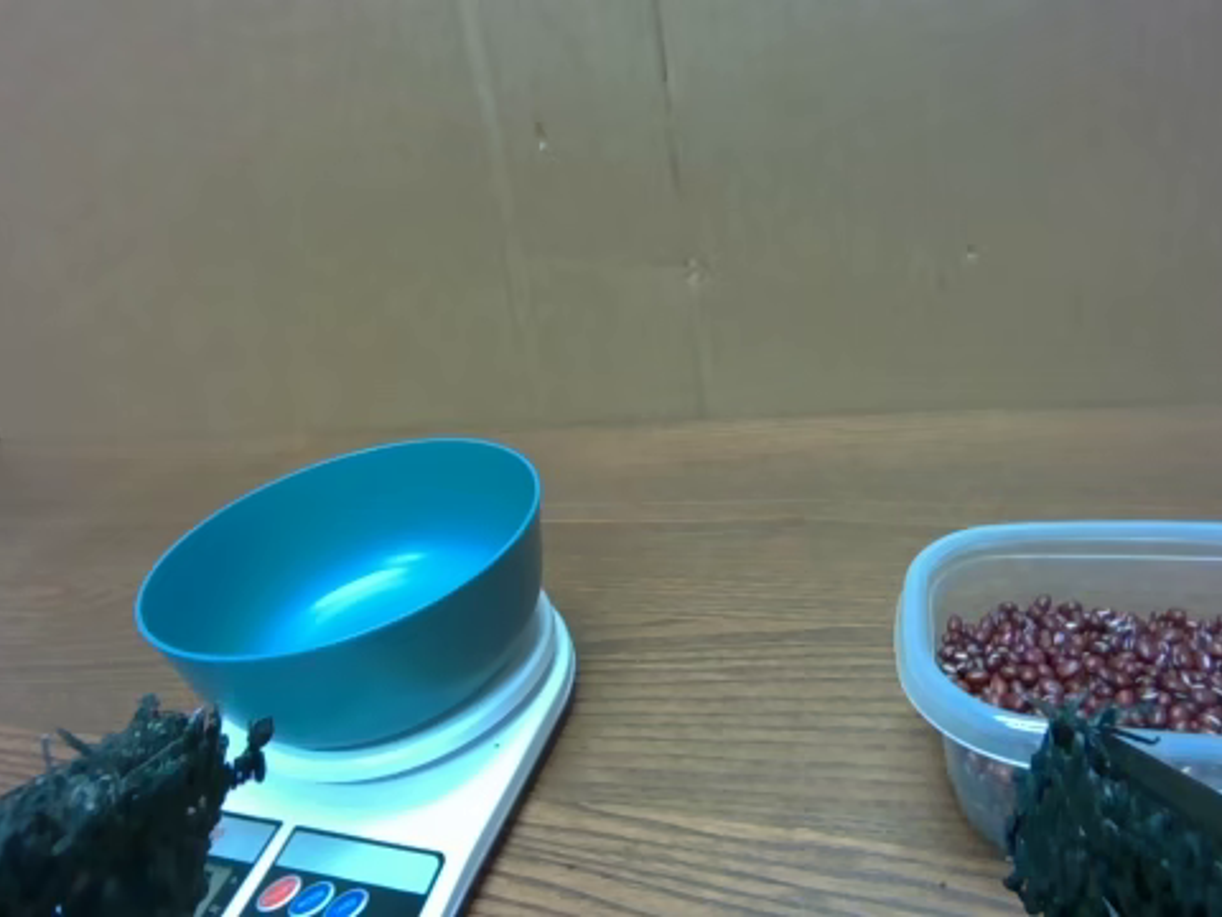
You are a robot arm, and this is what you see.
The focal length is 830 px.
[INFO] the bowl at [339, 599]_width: 139 millimetres
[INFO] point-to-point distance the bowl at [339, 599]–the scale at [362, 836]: 136 millimetres
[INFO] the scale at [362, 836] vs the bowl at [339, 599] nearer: the scale
